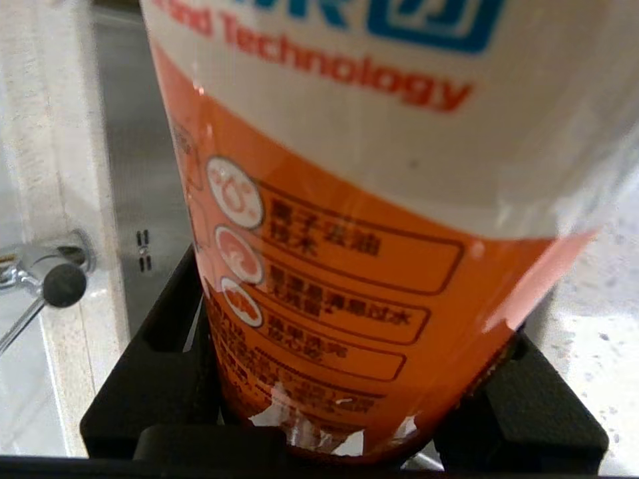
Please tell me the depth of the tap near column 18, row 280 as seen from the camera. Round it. 40cm
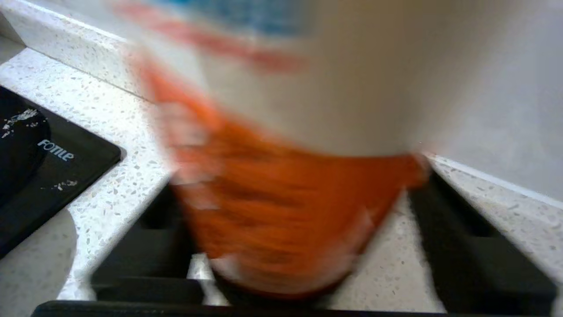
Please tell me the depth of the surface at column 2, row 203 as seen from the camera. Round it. 18cm
